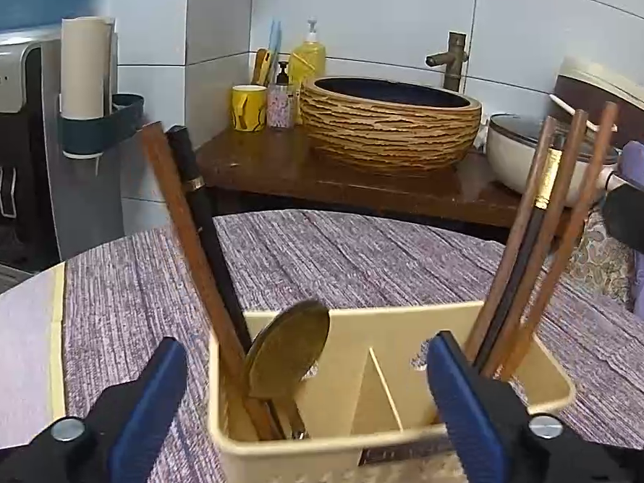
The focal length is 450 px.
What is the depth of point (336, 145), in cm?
82.0
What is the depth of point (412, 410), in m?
0.22
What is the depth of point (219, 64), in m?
0.96
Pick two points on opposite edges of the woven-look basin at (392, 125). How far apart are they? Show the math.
Physical span ~ 34.6 cm
Edge pixels: (299, 116), (475, 138)
Span in the image = sqrt((475 - 299)**2 + (138 - 116)**2) = 177 px
